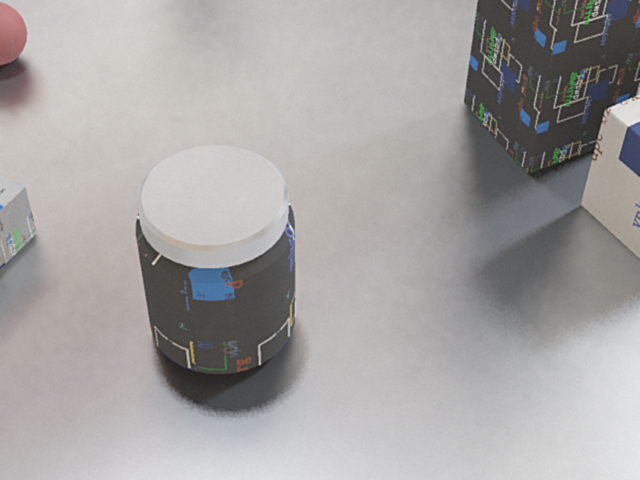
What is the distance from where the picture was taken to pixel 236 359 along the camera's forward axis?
0.55 meters

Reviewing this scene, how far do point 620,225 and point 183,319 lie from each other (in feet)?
0.83

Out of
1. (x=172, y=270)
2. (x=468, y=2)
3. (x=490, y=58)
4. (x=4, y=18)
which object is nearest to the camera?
(x=172, y=270)

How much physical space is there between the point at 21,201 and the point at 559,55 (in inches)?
11.78

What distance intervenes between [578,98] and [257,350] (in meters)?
0.24

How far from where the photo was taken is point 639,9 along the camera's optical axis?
1.984ft

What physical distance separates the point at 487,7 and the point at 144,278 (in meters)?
0.26

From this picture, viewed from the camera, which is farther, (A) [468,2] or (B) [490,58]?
(A) [468,2]

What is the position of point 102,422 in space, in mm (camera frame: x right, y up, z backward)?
(-105, -88, -539)

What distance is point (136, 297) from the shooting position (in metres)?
0.59

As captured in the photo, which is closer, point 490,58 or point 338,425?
point 338,425

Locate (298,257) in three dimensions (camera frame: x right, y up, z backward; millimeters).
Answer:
(-12, -10, -614)

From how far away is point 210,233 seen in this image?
0.50 metres

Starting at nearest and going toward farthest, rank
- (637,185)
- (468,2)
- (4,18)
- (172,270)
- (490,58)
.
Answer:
(172,270) < (637,185) < (490,58) < (4,18) < (468,2)

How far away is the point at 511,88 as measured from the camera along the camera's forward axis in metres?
0.65

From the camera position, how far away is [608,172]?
61.0cm

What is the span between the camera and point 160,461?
1.722ft

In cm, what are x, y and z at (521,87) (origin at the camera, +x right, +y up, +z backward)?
(11.5, 8.7, -63.5)

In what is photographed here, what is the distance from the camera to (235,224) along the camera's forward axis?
50.0cm

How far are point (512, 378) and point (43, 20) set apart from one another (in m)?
0.41

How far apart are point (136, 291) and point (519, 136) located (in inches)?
9.44

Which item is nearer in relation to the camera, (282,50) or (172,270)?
(172,270)

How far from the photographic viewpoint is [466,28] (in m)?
0.76
